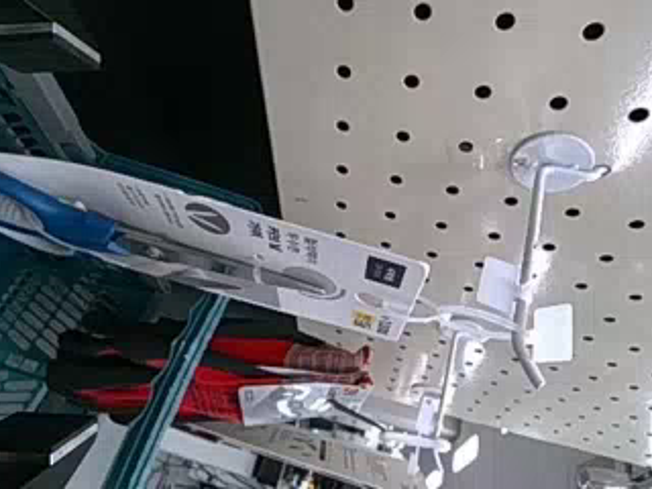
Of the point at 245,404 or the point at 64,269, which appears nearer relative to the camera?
the point at 245,404

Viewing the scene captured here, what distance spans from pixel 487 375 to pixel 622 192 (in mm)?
243

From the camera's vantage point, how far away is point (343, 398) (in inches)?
11.84

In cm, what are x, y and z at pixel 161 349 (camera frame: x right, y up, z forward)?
(-9.7, -6.2, 25.8)

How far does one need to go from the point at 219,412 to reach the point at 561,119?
11.06 inches

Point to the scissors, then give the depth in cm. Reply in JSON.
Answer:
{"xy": [60, 219], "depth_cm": 17.1}

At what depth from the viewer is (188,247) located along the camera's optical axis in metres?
0.173

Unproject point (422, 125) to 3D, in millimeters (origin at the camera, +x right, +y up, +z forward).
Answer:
(43, 54, 199)

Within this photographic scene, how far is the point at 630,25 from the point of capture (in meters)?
0.146

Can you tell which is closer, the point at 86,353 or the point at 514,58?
the point at 514,58

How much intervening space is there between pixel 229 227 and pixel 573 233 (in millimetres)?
177

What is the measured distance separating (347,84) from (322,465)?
320 mm

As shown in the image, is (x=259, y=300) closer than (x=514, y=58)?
No

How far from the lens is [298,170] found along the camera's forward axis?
0.245m

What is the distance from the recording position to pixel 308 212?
0.898 ft

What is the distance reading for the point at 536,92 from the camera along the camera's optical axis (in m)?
0.173

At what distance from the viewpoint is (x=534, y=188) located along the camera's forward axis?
0.615 feet

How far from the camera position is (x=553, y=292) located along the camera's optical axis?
27.3cm
